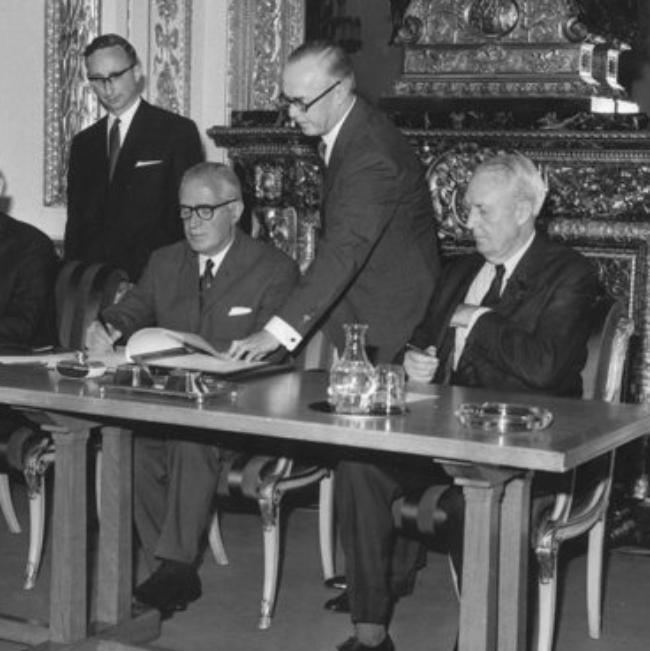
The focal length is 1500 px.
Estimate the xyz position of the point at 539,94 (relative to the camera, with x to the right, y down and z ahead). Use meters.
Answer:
(0.73, -0.79, 5.19)

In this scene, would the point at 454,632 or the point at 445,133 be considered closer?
the point at 454,632

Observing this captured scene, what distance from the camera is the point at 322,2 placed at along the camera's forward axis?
745cm

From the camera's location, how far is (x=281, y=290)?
409 cm

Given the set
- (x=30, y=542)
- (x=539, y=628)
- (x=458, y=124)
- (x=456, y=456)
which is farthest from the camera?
(x=458, y=124)

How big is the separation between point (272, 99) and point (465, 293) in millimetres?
1927

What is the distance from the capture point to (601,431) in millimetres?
2913

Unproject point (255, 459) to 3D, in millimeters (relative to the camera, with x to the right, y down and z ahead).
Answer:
(-183, 353, 3943)

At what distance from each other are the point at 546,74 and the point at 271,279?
1617 mm

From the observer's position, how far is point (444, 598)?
4308 mm

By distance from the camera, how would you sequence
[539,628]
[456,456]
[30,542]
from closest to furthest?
[456,456] → [539,628] → [30,542]

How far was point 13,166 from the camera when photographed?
5789 millimetres

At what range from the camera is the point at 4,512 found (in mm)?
4831

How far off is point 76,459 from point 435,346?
94cm

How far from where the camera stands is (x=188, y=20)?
218 inches

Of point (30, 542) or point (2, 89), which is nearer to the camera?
point (30, 542)

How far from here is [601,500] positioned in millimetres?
3777

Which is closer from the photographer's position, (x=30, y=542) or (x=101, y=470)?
(x=101, y=470)

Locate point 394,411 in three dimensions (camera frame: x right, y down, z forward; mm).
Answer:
(139, 173, 3009)

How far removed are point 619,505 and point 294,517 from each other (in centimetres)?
117

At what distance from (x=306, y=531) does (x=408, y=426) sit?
2.38m

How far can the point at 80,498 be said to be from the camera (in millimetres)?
3528

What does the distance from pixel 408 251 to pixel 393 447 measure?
1.27m
